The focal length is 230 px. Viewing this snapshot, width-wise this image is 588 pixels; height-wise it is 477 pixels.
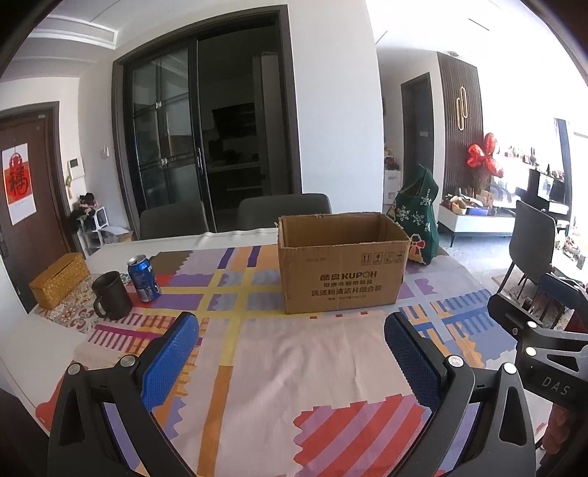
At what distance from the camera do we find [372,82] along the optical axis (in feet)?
3.807

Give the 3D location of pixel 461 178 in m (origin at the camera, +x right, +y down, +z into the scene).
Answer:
(2.061, -0.857, 2.062)

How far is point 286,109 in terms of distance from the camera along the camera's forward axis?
4.366 ft

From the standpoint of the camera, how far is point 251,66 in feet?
4.500

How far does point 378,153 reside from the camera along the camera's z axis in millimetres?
1401

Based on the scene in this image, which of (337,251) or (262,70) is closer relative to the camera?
(337,251)

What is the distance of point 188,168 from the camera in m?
1.587

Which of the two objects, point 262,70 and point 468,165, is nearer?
point 262,70

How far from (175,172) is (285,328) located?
171.0 centimetres

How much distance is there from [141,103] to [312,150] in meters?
1.522

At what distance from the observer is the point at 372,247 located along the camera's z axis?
356 mm

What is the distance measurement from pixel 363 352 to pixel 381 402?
0.319 ft

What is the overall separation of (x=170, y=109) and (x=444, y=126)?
9.044ft

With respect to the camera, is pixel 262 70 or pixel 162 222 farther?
pixel 262 70

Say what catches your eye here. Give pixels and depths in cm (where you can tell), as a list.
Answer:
- dark mug (110, 295): 38.9 cm
- patterned tablecloth (301, 363): 32.3 cm
- open brown cardboard box (342, 272): 37.8 cm
- blue soda can (144, 278): 44.3 cm
- woven yellow box (59, 281)

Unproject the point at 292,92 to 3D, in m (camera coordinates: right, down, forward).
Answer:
(0.006, -1.030, 1.219)

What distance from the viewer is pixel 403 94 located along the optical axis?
257.8cm

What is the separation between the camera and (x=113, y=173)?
1.444 metres
